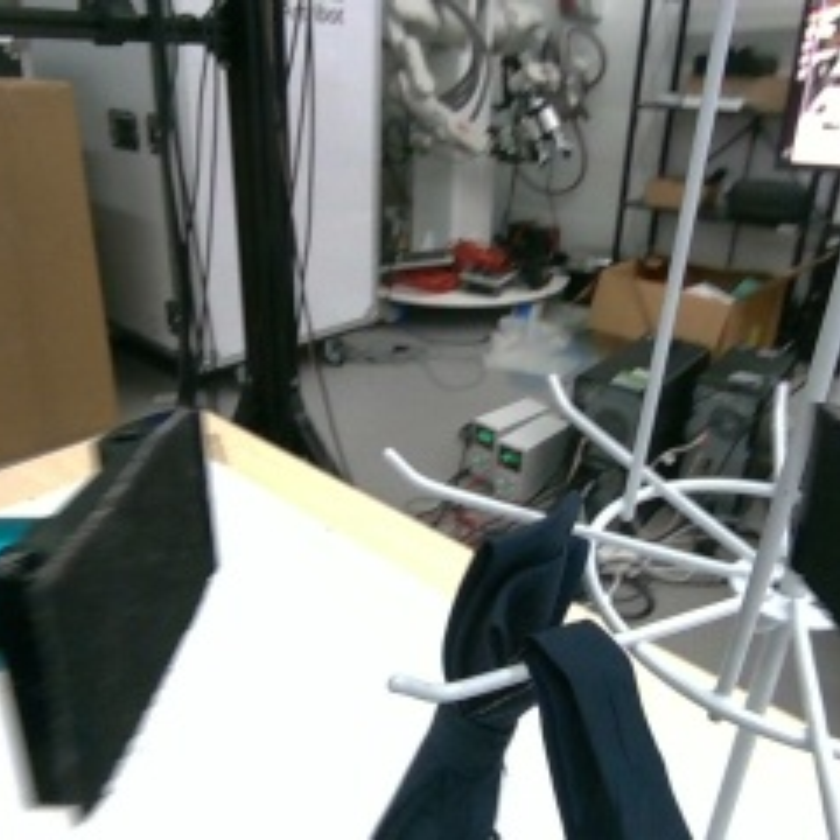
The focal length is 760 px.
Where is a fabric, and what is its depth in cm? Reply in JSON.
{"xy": [610, 782], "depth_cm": 12.6}
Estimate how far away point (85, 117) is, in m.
2.23
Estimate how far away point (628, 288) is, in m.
2.63
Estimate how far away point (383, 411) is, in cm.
233.1
